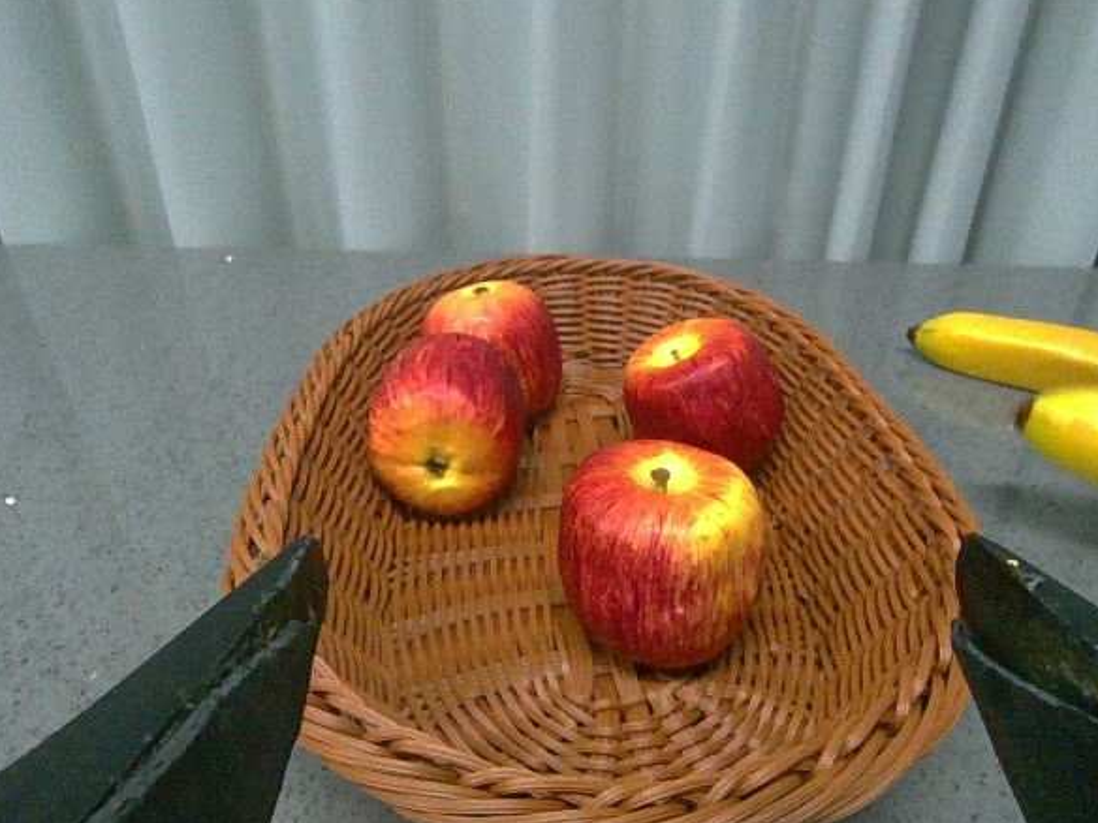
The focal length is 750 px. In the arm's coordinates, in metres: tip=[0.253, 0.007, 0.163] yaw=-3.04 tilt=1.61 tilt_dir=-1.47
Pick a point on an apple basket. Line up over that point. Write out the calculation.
Apple basket: pixel (463, 699)
Going straight down, the gripper lands: below the picture
Offset right in the picture ≈ -0.038 m
Offset up in the picture ≈ 0.086 m
Picture right, in the arm's axes = (cos(yaw), sin(yaw)) = (cos(-3.04), sin(-3.04)) = (-0.995, -0.101)
Picture up, in the arm's axes = (-sin(yaw), cos(yaw)) = (0.101, -0.995)
Move = offset right × picture right + offset up × picture up = -0.038 × (-0.995, -0.101) + 0.086 × (0.101, -0.995) = (0.046, -0.082) m
Goal = tip + move = (0.253, 0.007) + (0.046, -0.082) = (0.299, -0.075) m
Length of the move = √(0.046² + (-0.082)²) = 0.094 m
Lined up before the move (within 0.02 m)? 0.094 ≥ 0.02, so no
